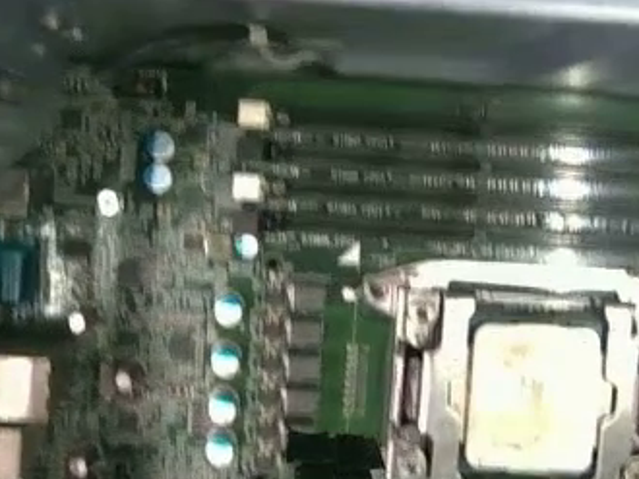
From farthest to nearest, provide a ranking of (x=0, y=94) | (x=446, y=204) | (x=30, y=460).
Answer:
(x=446, y=204)
(x=30, y=460)
(x=0, y=94)

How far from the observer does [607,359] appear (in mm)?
239

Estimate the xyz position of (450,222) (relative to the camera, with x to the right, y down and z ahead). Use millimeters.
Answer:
(40, -6, 236)

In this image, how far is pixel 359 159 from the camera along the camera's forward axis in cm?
23.2

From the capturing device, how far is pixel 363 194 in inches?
9.19

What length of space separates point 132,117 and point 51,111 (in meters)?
0.049

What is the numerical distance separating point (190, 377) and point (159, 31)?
0.370 ft

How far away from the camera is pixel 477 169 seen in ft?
0.771

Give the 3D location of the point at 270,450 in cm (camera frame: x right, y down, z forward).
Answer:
(-1.5, 6.3, 23.7)

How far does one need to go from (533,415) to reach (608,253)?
5.5 centimetres

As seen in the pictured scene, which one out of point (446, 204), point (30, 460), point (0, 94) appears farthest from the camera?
point (446, 204)

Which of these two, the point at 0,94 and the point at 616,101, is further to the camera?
the point at 616,101

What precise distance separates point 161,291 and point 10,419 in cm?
5.5

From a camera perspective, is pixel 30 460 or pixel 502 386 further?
pixel 502 386

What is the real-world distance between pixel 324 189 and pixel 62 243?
0.264 feet

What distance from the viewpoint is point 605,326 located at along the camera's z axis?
0.239 metres

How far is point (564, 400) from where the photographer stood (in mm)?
238

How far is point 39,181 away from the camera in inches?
8.90

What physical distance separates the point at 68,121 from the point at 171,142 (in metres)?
0.033

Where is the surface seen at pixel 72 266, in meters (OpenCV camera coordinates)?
(-0.075, 0.008, 0.230)

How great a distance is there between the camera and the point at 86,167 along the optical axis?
22.7 centimetres

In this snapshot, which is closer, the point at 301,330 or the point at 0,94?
the point at 0,94

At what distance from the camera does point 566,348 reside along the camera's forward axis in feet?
0.776
